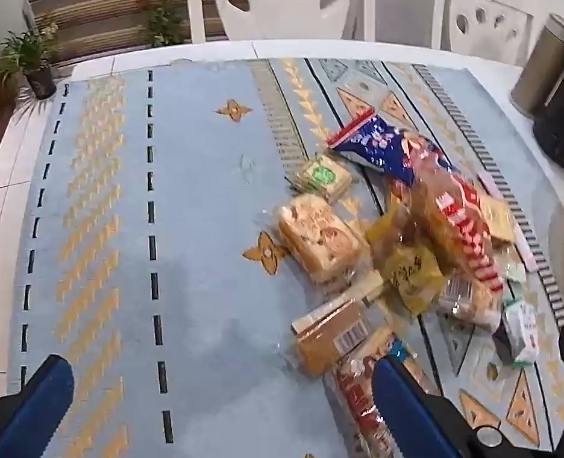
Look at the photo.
please estimate depth for the spot at 462,379
Give it in centimeters.
About 29.0 cm.
Can you tell how far the spot at 396,279 is from the camera in centimeters?
About 30.6 cm.
What's the camera's distance to the spot at 6,291 in centimeters?
About 100.4 cm.
Estimate the distance between the camera and the spot at 202,369. Give it in centimeters.
About 27.1 cm.
i need the depth for the spot at 140,0
Give it in centimeters.
About 139.6 cm.
Checking: how far is the spot at 140,0 from the spot at 373,246 in centimeters?
About 166.8 cm.
What is the direct line distance between the spot at 6,291 and the spot at 253,389 in centimeters?
About 117.5 cm.
Now determine: the spot at 253,389 or the spot at 373,246, which is farther from the camera?
The spot at 373,246.
